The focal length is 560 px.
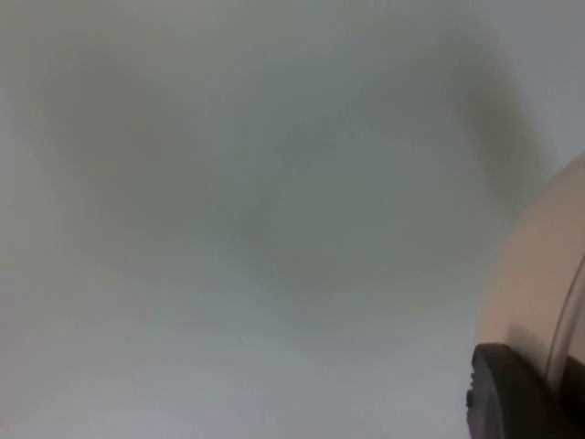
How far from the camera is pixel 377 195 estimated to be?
273mm

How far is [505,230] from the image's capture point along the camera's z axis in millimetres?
277

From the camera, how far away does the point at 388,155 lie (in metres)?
0.272

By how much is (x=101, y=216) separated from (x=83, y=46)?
0.261 ft

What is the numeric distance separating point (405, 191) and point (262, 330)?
98 millimetres

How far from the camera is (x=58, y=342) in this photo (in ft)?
0.899

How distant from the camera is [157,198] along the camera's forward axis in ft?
0.887

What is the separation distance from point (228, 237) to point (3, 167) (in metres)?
0.110

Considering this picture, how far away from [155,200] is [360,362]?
0.420 ft

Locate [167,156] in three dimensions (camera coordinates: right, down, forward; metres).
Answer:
(-0.061, -0.035, 0.269)

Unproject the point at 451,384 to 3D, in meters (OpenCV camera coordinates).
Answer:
(0.077, 0.077, 0.282)

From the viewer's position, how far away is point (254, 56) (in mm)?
266

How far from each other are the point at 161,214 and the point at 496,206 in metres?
0.163

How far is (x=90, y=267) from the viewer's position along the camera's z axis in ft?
0.892

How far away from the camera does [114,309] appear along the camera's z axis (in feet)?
0.898

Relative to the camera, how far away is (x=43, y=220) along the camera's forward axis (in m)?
0.269

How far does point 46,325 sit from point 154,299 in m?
0.053

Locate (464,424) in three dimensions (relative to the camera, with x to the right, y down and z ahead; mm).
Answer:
(85, 98, 284)
